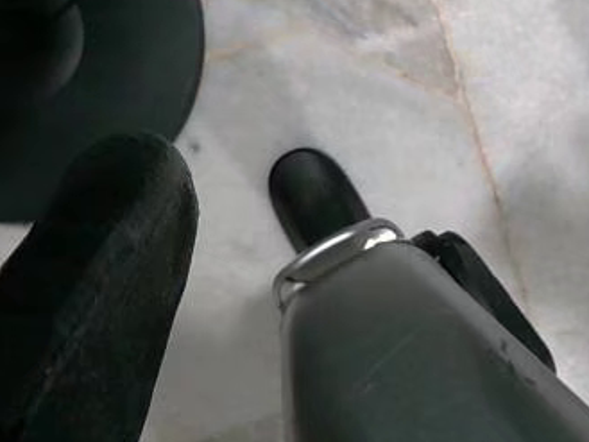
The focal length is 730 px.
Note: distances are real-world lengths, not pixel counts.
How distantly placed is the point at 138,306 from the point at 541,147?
0.57 metres

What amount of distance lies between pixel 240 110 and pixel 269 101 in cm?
2.5

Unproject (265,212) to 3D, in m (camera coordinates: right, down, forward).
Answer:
(-0.023, -0.008, 0.619)

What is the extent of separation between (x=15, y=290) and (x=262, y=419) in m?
0.59

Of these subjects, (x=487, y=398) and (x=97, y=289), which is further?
(x=487, y=398)

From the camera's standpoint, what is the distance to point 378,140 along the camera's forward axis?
60.9 cm

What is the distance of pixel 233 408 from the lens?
2.090 feet

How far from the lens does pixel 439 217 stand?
615 mm

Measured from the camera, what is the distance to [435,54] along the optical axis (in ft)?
1.96

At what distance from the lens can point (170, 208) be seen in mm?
94

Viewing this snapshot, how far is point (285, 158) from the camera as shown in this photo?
606 mm

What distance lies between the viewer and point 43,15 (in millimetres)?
569

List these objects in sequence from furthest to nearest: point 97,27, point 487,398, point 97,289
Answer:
point 97,27, point 487,398, point 97,289

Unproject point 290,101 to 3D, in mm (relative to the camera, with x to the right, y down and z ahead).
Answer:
(-3, -100, 606)

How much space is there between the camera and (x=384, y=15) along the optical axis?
59.5 cm

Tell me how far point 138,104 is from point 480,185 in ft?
0.95

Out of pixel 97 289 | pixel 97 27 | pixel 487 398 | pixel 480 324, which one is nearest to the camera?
pixel 97 289

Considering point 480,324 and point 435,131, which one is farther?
point 435,131

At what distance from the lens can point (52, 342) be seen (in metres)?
0.06

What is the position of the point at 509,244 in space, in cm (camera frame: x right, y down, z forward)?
(18.5, 2.1, 61.5)

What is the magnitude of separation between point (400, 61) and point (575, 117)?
6.27 inches

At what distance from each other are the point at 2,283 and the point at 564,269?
60.5cm
